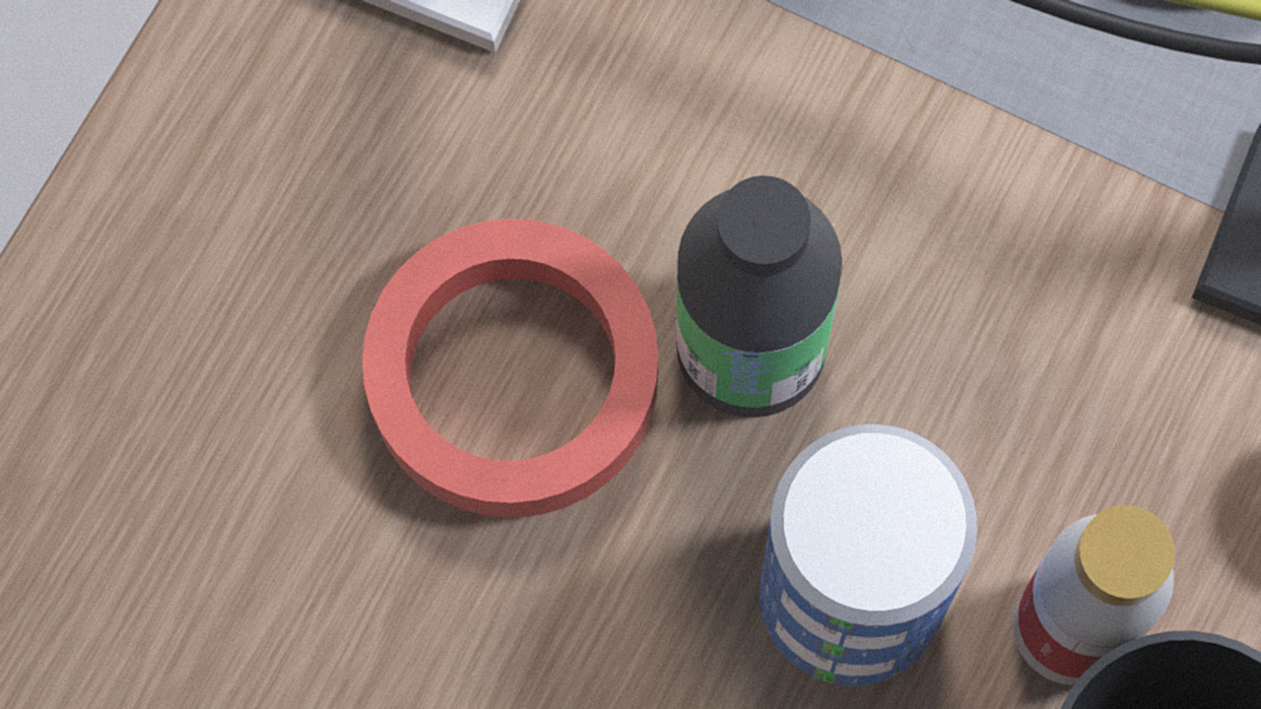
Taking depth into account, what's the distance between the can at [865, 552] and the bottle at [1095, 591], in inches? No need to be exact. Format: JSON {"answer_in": 3}
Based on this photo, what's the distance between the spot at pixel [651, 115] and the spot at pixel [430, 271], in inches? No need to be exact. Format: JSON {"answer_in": 4}
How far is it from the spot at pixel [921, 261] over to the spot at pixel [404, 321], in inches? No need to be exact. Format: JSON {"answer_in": 8}
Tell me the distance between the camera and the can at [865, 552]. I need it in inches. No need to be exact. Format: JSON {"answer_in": 35}
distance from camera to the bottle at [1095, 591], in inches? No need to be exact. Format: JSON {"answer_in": 35}
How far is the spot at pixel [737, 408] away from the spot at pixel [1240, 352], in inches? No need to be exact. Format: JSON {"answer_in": 7}
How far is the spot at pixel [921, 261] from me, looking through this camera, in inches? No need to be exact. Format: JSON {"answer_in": 41}
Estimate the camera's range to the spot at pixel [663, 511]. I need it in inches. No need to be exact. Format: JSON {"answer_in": 40}
